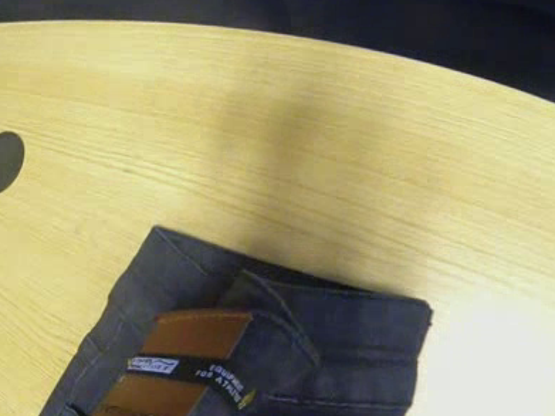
From this vantage point, how far off is point <324, 310> (centimeters)? Number only.
Answer: 20.9
From this vantage point, how far off is point <500, 284> (centimeters)? Number only.
Answer: 20.8
From this vantage point, how far off is point <328, 399> (centimeters)? Number only.
Answer: 19.1
From this vantage point, how far off is point <385, 57> (centimeters)? Number only.
Answer: 26.2
From this vantage point, how far off is point <365, 122> (centimeters)? Number only.
Answer: 25.0
From this vantage point, how far off is point <220, 183> (centimeters)? Number only.
Answer: 25.5
From where this photo was taken, how far away is point <385, 332> (centimeters)? Number only.
Answer: 20.2
